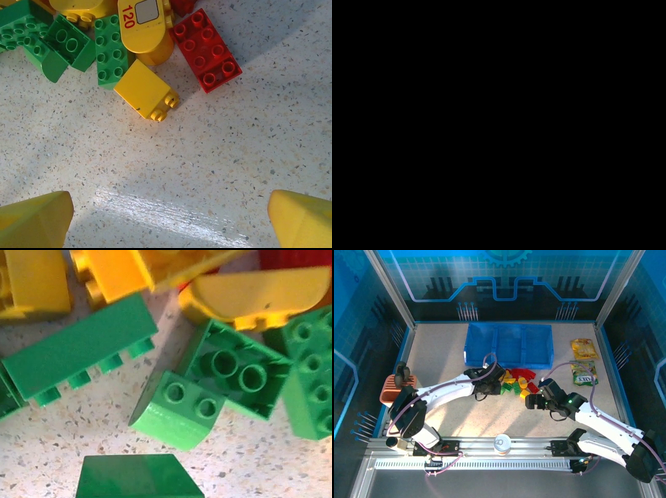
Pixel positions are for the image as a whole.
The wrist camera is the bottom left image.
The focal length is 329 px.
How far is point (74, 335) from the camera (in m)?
0.134
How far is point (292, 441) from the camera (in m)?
0.185
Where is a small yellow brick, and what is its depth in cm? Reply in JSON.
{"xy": [22, 286], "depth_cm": 13.3}
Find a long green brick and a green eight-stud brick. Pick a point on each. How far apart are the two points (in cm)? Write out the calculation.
Long green brick: pixel (80, 353), depth: about 13.5 cm
Green eight-stud brick: pixel (325, 374), depth: about 16.3 cm
Gap in the image plane: about 11.8 cm
Depth gap = 16.3 - 13.5 = 2.8 cm
Straight-line distance = sqrt(gap in the image plane^2 + depth gap^2) = sqrt(11.8^2 + 2.8^2) = 12.1 cm
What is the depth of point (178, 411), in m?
0.145
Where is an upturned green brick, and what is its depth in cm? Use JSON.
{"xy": [231, 371], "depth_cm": 15.5}
